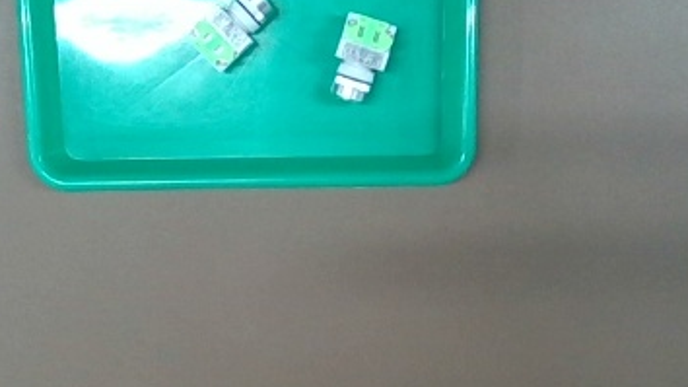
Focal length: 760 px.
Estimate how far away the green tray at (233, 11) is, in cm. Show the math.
True span ≈ 33.3 cm
Edges: (22, 16), (475, 6)
Span in the image = √((475 - 22)² + (16 - 6)²) = 453 px
Depth = focal length · true span / span in the image = 760 · 33.3 / 453 = 55.9 cm
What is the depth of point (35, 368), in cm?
62.1
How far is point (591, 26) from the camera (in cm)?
57.8
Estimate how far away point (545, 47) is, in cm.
58.1
